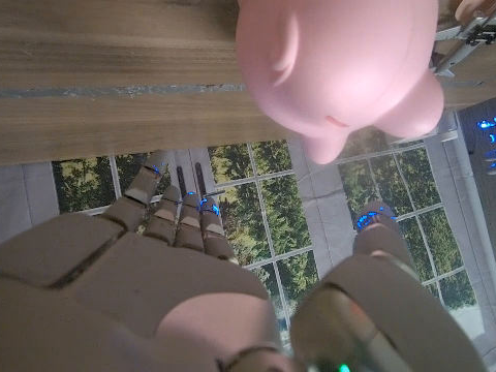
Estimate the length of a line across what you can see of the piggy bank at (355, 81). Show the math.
True size ~ 12.3 cm
Opposite edges: (244, 81), (437, 81)
Size in pixels = 437 - 244 = 193 px
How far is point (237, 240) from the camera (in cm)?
57.7
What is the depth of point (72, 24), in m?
0.182
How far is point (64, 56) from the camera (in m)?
0.211
